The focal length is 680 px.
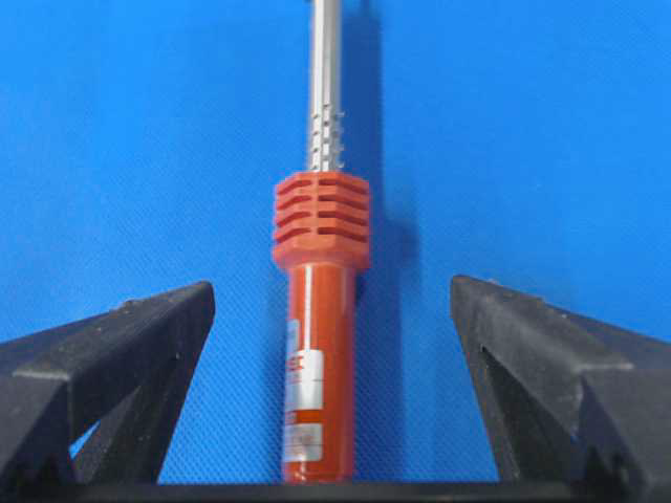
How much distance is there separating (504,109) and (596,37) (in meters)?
0.030

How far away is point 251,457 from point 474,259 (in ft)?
0.229

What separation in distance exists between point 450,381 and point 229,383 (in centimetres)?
5.3

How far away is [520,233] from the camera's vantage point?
0.530 feet

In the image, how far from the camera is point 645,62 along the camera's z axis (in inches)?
6.64

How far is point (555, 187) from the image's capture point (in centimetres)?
16.3

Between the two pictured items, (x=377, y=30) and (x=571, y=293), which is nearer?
(x=571, y=293)

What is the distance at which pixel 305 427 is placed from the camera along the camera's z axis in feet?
0.440

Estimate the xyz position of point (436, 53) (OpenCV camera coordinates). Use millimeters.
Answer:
(29, -57, 186)

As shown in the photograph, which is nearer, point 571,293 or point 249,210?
point 571,293

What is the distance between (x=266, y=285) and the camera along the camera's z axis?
17.3cm

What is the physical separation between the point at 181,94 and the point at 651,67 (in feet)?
0.421

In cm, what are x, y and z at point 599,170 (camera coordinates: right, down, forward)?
(6.4, -2.2, 16.2)

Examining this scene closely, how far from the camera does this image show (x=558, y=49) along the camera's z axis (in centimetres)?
17.6

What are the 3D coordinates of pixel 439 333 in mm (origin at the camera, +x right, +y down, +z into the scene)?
(25, 17, 158)

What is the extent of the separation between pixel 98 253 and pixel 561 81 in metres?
0.132

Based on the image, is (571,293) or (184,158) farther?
(184,158)

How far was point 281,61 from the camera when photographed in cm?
19.7

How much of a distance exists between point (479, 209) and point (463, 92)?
0.112 feet

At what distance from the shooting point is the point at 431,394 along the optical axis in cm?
15.3

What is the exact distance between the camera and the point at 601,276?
153 mm
